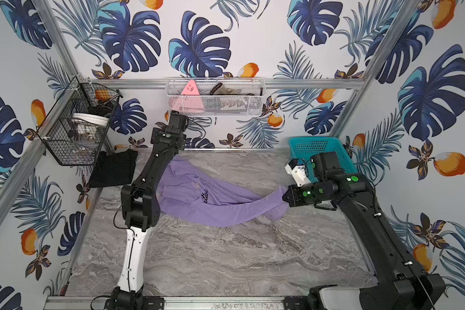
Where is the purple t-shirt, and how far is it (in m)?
(192, 193), 1.051 m
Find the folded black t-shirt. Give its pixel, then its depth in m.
(120, 164), 1.139 m
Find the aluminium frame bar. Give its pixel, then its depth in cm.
(220, 83), 91.8 cm
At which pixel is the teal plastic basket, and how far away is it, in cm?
(304, 148), 118.7 cm
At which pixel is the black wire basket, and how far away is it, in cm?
(73, 133), 94.5 cm
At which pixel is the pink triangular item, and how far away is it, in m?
(190, 100), 0.883 m
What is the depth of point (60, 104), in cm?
83.5
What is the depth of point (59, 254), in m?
0.86
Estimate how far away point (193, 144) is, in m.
1.26
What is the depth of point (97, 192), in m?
1.12
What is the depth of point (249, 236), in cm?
93.1
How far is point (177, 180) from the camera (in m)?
1.10
